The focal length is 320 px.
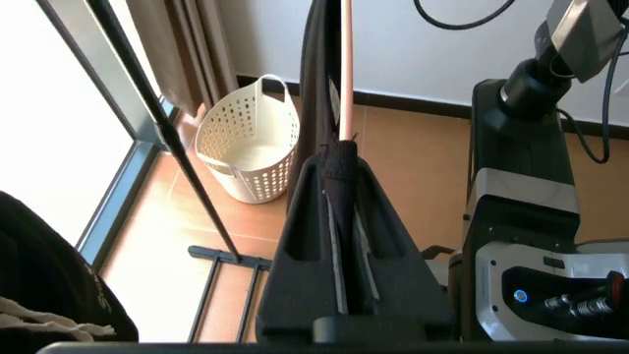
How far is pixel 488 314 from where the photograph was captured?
15.93 inches

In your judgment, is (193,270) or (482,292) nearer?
(482,292)

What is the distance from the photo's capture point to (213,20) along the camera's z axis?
48.42 inches

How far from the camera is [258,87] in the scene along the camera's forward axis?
128.9 cm

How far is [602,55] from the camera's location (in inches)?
15.32

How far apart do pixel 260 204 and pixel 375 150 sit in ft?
1.969

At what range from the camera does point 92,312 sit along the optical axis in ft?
1.494

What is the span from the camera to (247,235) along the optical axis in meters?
1.311

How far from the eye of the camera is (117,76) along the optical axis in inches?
44.89

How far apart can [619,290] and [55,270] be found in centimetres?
66.6

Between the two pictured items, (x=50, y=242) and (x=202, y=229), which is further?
(x=202, y=229)

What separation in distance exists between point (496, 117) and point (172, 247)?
47.49 inches

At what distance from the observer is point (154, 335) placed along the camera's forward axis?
1.114 meters

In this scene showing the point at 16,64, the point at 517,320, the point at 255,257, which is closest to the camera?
the point at 517,320

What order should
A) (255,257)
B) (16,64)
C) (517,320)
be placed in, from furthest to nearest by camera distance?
(255,257) → (16,64) → (517,320)

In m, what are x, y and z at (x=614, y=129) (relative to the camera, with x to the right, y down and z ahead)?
(1.462, -0.235, 1.507)

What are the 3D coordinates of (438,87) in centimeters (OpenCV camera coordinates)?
(62.1, -44.2, 153.1)

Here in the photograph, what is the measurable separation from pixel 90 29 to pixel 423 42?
4.041 ft

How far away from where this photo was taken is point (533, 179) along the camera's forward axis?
19.23 inches

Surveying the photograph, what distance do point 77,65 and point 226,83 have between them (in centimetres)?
57.4

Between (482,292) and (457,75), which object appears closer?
(482,292)

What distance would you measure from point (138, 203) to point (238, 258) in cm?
54.6

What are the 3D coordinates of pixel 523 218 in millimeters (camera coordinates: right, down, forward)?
(323, 62, 477)
